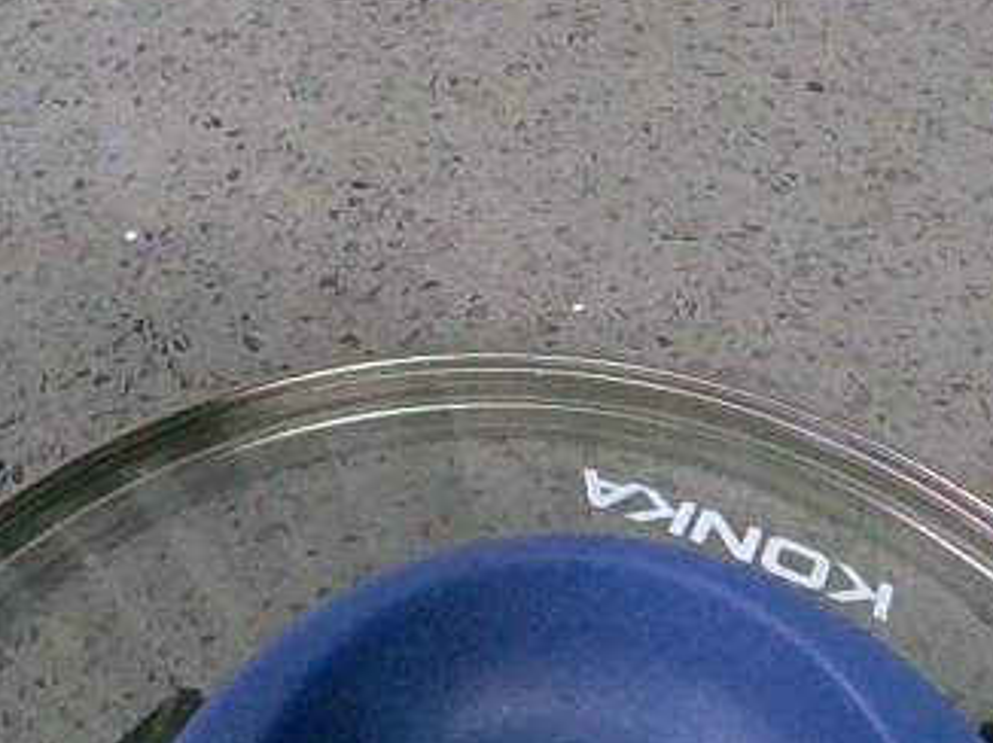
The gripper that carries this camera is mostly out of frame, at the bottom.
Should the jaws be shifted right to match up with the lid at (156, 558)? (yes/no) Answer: No.
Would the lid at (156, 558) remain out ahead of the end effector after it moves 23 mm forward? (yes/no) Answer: Yes.
